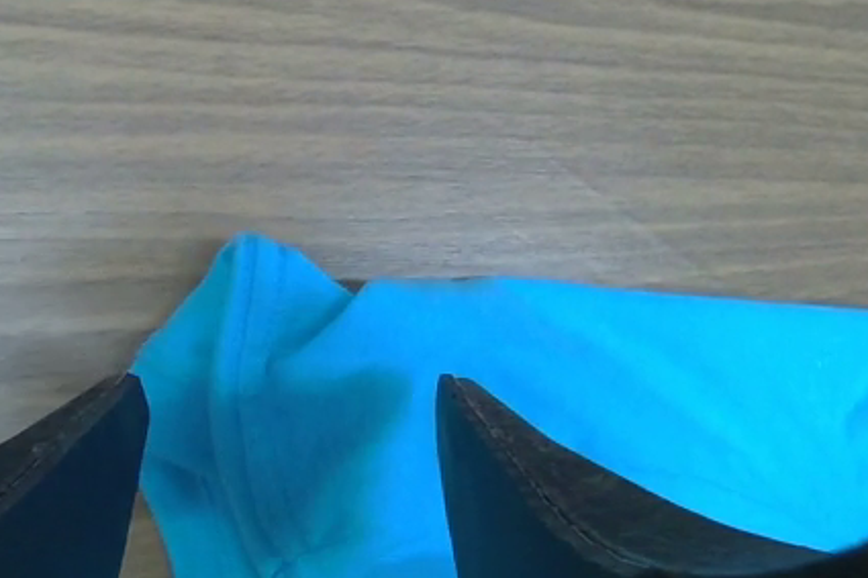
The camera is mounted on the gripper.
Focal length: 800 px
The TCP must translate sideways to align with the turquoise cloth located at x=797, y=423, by 13.0 cm right.
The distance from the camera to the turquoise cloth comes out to 20.6 cm.
